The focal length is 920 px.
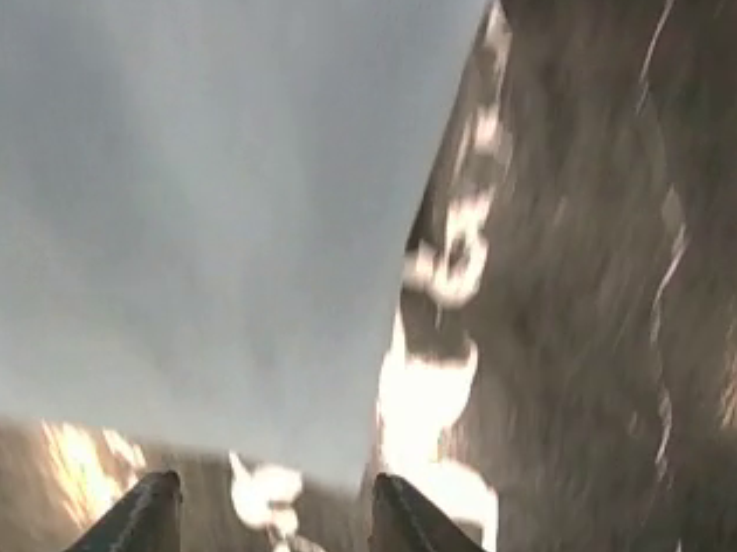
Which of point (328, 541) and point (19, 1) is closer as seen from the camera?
point (19, 1)

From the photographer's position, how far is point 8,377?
20.8 cm

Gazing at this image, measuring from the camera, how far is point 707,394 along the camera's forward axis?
0.220 metres

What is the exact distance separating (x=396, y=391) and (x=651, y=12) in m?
0.096

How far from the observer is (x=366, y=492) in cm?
22.2

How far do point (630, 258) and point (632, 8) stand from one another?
0.052 meters

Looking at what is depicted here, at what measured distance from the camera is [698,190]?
207 millimetres

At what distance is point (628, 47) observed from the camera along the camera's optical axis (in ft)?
0.649

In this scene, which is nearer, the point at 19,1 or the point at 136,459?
the point at 19,1

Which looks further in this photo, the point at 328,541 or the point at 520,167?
the point at 328,541

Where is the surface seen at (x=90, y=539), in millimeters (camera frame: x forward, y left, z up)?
(108, 35, -33)

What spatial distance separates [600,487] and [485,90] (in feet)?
0.326

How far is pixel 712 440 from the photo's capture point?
22.4cm

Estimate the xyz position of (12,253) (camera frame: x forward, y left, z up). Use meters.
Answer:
(0.200, 0.080, 0.005)

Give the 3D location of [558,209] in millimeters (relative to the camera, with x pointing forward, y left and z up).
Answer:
(206, -41, 14)

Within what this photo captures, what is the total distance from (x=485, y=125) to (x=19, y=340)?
115mm

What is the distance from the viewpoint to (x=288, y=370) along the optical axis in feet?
0.695

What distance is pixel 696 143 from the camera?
0.670 ft

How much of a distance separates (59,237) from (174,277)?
1.05 inches

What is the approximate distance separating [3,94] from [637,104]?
133 mm

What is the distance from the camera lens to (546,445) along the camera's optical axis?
222 mm
